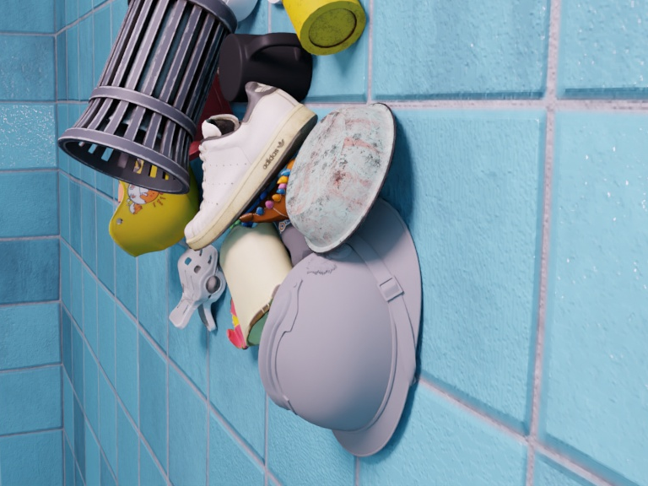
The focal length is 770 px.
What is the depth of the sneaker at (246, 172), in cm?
89.0
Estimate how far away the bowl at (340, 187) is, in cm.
74.1
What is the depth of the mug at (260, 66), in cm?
88.8
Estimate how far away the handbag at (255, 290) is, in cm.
91.3
